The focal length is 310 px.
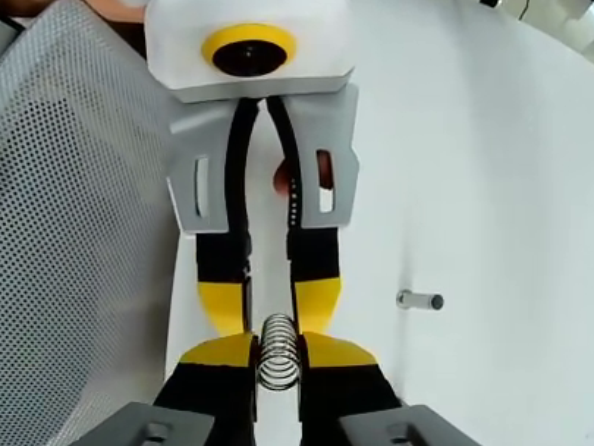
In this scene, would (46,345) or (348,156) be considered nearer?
(348,156)

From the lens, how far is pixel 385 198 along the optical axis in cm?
26.7

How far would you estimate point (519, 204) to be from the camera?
27.9 cm

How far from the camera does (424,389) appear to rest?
23.4cm

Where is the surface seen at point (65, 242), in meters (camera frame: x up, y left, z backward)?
(-0.017, 0.162, -0.175)

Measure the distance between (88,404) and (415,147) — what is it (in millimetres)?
376

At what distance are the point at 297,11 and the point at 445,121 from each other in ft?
0.916

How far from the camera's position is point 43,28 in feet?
0.362

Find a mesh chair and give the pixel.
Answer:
(37,279)

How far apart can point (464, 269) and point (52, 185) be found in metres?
0.341

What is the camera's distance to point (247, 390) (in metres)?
0.073

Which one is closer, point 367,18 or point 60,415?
point 60,415

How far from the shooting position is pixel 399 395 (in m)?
0.232

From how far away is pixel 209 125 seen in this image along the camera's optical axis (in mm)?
123

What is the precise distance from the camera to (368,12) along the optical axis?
1.045 ft

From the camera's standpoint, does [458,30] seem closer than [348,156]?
No

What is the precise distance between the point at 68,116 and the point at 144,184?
9.7cm

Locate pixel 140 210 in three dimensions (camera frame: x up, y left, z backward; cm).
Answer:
(0.9, 13.5, -24.4)
